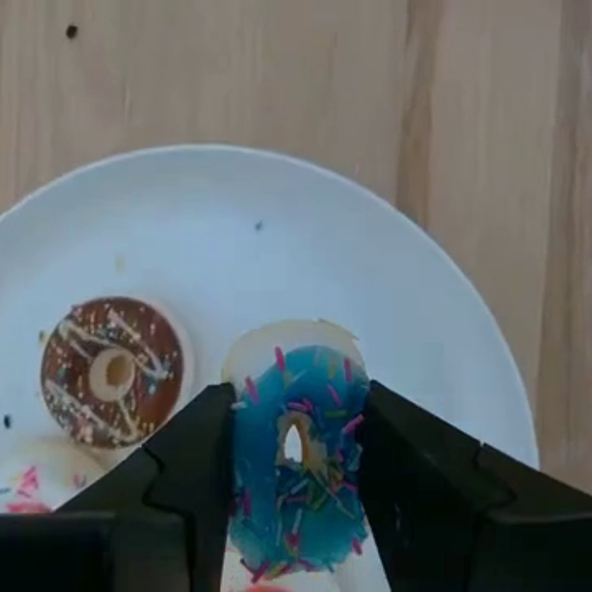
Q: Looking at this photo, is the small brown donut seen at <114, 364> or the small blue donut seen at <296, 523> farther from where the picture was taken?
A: the small brown donut
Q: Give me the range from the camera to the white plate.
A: 175 mm
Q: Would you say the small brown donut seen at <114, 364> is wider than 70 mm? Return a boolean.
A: false
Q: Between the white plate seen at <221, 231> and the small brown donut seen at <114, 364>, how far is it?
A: 54 mm
